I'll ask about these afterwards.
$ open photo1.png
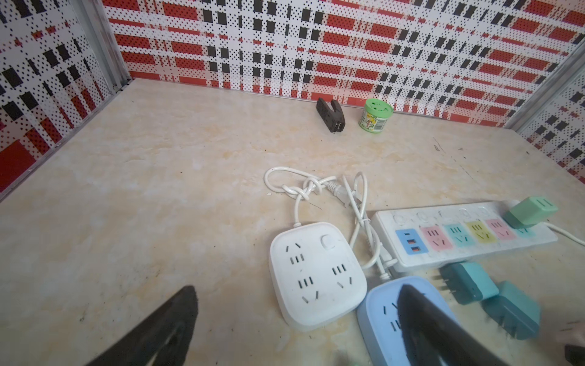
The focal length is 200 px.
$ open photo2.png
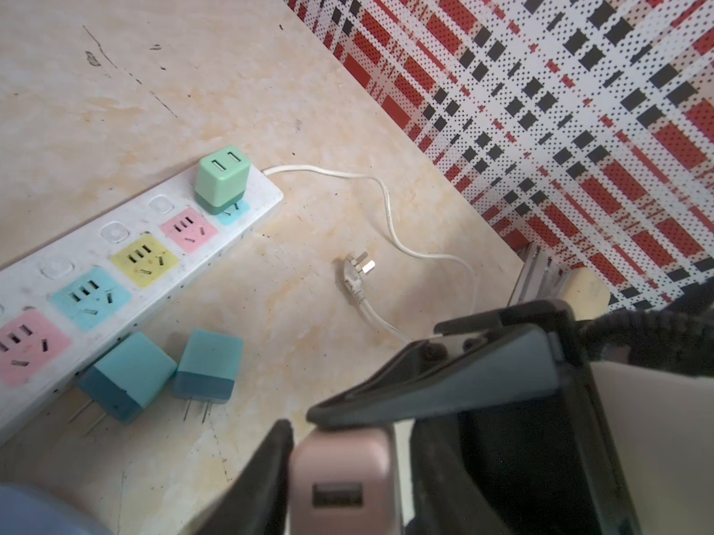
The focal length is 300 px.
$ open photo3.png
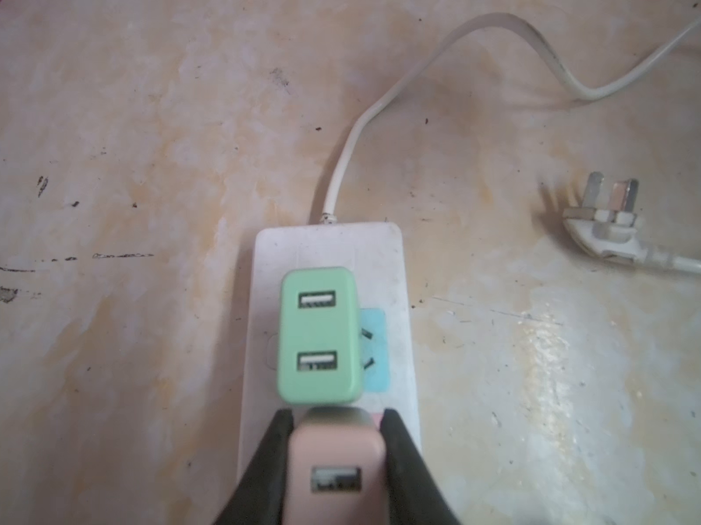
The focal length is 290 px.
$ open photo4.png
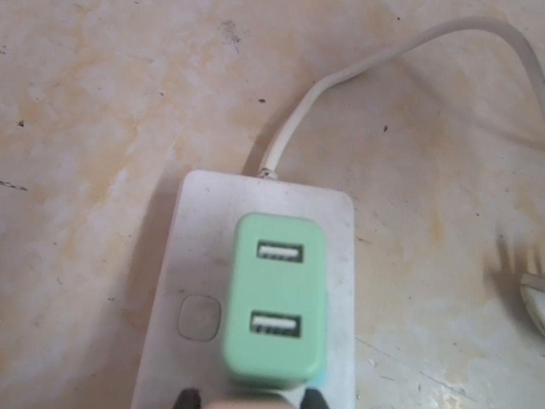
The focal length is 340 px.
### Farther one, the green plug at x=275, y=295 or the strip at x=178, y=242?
strip

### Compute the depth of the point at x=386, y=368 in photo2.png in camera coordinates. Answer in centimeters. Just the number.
12.6

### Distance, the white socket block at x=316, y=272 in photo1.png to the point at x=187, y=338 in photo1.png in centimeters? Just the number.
15.7

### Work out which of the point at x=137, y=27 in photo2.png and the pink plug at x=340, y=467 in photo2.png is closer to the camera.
pink plug at x=340, y=467 in photo2.png

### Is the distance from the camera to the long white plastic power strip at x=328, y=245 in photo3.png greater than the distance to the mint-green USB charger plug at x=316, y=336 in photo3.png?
Yep

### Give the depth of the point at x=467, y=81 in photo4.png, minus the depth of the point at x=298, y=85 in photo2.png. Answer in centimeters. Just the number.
-23.4

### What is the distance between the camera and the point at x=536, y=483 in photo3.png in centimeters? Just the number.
14.4

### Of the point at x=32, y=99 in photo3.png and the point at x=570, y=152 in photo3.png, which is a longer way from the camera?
point at x=32, y=99 in photo3.png

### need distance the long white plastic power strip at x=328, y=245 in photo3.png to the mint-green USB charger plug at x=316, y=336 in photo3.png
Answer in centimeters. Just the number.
6.5

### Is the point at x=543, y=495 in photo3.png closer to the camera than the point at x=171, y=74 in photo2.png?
Yep

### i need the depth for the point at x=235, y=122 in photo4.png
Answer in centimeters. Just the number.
20.0

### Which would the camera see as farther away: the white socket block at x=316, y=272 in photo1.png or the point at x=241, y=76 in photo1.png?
point at x=241, y=76 in photo1.png

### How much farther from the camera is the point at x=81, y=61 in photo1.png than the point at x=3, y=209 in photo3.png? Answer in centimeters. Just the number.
22.4

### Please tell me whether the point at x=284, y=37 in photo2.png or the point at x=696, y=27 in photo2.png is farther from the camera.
point at x=284, y=37 in photo2.png

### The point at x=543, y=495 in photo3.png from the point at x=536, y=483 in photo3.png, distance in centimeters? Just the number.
0.5

